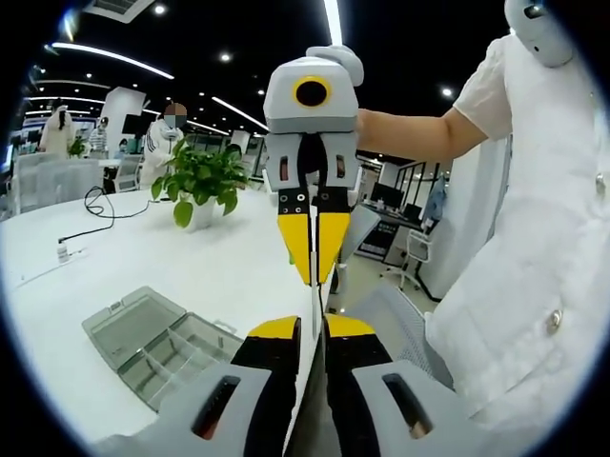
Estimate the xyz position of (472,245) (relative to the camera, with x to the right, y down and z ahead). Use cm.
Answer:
(177.7, 19.2, 166.6)

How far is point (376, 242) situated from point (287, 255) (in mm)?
2623

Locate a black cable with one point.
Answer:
(100,204)

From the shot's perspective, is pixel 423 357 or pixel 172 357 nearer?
pixel 423 357

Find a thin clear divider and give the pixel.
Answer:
[315, 307]

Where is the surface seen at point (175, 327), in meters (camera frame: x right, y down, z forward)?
(-0.189, 0.141, 0.210)

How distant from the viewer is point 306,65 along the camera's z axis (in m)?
0.110

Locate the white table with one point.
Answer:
(192, 258)

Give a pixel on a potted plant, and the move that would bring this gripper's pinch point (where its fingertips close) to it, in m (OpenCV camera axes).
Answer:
(201,186), offset (-0.361, -0.196, 0.469)

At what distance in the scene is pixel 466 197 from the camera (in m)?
1.867

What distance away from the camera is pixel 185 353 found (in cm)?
20.6

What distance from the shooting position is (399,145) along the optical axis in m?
0.263

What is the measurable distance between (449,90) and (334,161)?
3549mm

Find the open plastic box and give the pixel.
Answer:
(153, 346)

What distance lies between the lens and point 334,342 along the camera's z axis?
7.8cm

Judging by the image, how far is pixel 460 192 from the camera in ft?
6.553

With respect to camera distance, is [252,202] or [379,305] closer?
[379,305]

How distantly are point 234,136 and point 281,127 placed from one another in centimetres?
566.8

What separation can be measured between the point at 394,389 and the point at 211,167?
68.8 centimetres

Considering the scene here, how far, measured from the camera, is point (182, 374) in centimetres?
16.9

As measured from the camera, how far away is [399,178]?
537.0 centimetres

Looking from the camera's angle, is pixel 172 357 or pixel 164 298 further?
pixel 164 298
